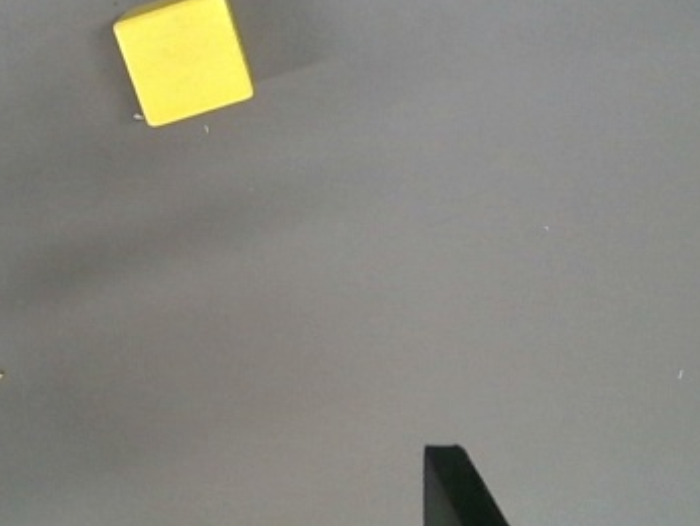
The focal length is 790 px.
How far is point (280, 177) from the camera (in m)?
0.412
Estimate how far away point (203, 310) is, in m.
0.436
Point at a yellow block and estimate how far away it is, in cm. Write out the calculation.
Pixel: (181, 43)
Endpoints: (129, 73), (237, 39)
Span in pixels = √((237 - 129)² + (73 - 39)²) = 113 px
Actual span ≈ 5.0 cm
Depth = focal length × actual span / span in pixels = 790 × 5.0 / 113 = 35.0 cm
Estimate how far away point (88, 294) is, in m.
0.432
